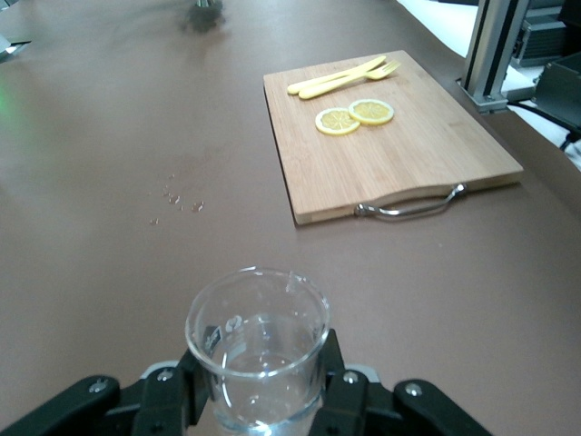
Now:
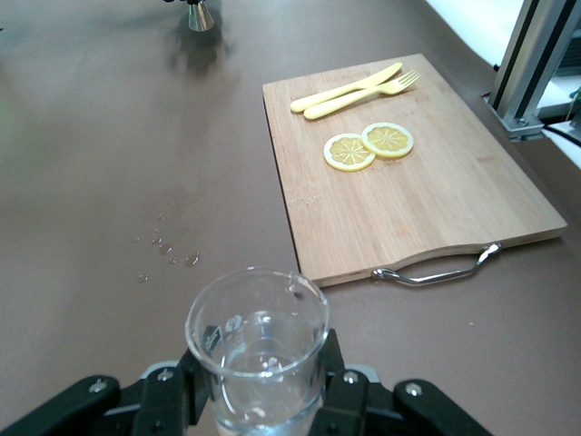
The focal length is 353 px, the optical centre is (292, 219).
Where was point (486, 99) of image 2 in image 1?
[459, 83]
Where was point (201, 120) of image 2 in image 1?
[208, 105]
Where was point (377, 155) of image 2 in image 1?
[361, 123]
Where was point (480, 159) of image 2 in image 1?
[451, 124]
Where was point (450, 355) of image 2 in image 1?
[421, 268]
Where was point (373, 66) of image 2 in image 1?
[361, 60]
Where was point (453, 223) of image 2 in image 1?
[425, 170]
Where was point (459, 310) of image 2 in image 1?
[430, 236]
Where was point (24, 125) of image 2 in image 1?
[50, 113]
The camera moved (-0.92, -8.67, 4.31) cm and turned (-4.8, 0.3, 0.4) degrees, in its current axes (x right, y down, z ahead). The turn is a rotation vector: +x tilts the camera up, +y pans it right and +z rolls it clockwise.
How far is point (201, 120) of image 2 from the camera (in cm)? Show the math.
Match in image 1: (208, 105)
Lens distortion: small
With the camera's turn undone = (208, 105) rotated by (4.8, -0.3, -0.4) degrees = (202, 72)
Shift in y = 72 − 120 = -48 px
Pixels from centre = 72 − 219 = -147 px
Depth = (focal length × move down − pixels from centre × move ahead) / shift = (353 × (-8.67) − (-147) × 4.31) / (-48) = (-3060.51 − (-633.57)) / (-48) = -2426.94 / (-48) = 50.6 cm
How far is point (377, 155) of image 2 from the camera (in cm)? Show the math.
Match in image 1: (361, 123)
Lens distortion: small
With the camera's turn undone = (361, 123) rotated by (4.8, -0.3, -0.4) degrees = (360, 90)
Shift in y = 90 − 155 = -65 px
Pixels from centre = 90 − 219 = -129 px
Depth = (focal length × move down − pixels from centre × move ahead) / shift = (353 × (-8.67) − (-129) × 4.31) / (-65) = (-3060.51 − (-555.99)) / (-65) = -2504.52 / (-65) = 38.5 cm
